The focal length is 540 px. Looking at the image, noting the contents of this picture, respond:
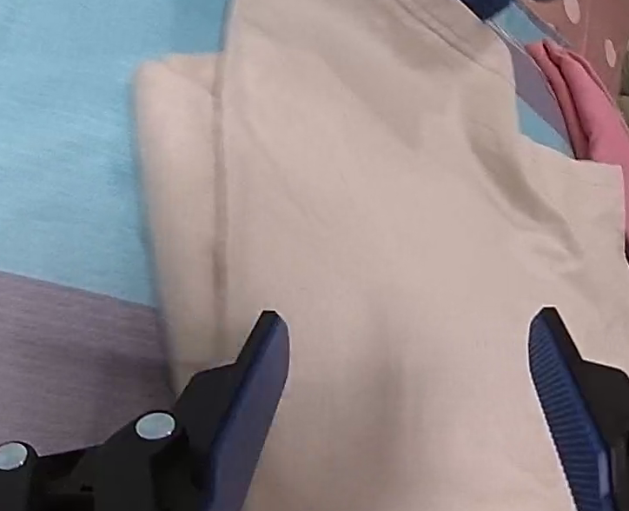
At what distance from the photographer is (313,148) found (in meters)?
0.212

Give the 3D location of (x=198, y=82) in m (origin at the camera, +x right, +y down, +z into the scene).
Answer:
(-0.043, -0.061, 0.183)

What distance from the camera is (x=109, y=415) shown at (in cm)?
14.3

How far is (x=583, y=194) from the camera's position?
426 millimetres

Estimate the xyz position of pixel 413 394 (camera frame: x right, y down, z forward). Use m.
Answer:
(0.039, 0.057, 0.210)

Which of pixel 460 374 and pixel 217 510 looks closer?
pixel 217 510

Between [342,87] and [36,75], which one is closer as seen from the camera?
[36,75]

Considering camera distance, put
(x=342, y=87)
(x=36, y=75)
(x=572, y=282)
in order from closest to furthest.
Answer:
(x=36, y=75) → (x=342, y=87) → (x=572, y=282)

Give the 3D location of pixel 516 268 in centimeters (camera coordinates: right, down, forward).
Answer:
(12.2, 0.9, 31.0)

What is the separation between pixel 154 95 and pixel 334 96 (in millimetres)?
90

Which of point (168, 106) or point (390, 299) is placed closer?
point (168, 106)

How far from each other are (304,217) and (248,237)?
0.094ft

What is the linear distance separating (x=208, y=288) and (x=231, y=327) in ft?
0.044

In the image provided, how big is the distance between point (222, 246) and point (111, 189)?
0.041m

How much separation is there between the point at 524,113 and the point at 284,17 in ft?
0.923

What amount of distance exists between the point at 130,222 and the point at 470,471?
0.173 meters

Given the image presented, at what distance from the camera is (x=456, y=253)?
26.5cm

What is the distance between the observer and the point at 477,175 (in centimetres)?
31.0

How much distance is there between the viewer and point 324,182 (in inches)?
8.36

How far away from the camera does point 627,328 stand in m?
0.428

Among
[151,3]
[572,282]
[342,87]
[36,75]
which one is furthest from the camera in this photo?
[572,282]

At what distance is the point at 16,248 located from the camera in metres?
0.144

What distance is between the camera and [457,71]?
0.295m
